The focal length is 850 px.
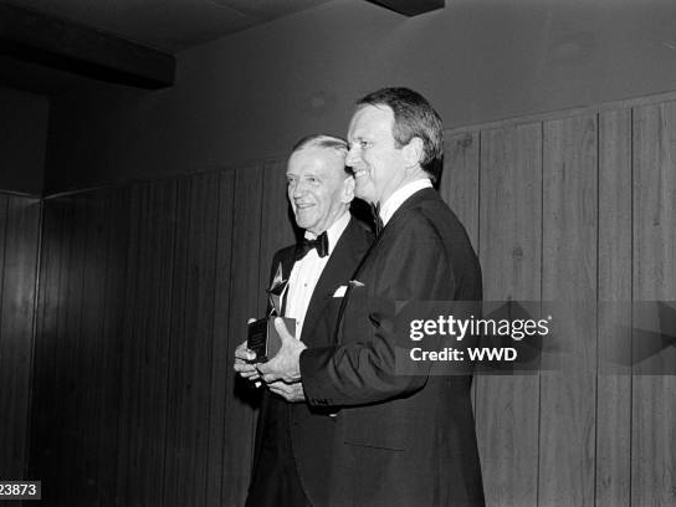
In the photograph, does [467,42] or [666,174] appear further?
[467,42]

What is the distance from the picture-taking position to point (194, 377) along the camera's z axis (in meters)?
4.62

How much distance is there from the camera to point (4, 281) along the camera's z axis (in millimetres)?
5794

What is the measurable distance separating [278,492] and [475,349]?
0.76m

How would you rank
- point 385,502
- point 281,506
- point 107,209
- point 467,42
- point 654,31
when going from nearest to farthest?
point 385,502, point 281,506, point 654,31, point 467,42, point 107,209

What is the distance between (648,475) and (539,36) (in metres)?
1.66

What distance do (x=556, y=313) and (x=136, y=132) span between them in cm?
317

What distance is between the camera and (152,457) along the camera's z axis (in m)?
4.80

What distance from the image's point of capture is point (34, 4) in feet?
14.6

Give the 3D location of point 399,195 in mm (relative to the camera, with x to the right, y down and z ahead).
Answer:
(155, -145, 2139)

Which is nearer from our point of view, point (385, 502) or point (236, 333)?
point (385, 502)

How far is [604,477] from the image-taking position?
9.63 feet

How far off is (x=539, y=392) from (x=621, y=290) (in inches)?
19.4

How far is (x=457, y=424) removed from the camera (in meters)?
2.03

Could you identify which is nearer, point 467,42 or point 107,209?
point 467,42

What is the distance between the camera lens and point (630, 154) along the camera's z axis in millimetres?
2990

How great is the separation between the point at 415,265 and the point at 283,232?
2.32 meters

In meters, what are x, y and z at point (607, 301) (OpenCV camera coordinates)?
(0.95, 0.17, 3.00)

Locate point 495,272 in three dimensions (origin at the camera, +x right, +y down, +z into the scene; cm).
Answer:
(62, 8, 333)

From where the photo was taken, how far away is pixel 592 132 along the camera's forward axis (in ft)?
10.2

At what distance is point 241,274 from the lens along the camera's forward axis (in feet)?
14.6

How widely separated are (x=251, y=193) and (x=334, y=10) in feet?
3.33

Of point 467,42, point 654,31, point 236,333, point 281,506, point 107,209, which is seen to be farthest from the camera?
point 107,209
